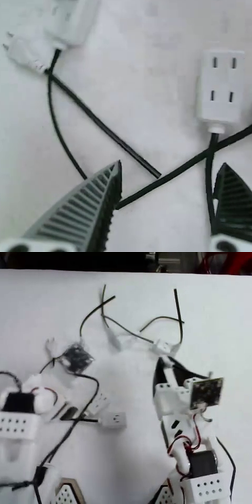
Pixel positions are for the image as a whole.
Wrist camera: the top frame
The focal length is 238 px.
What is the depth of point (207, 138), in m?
0.172
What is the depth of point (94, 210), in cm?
9.3
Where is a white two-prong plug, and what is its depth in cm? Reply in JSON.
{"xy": [24, 49], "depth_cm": 18.9}
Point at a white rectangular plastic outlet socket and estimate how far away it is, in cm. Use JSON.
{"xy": [222, 84], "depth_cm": 15.9}
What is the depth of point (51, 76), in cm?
18.7
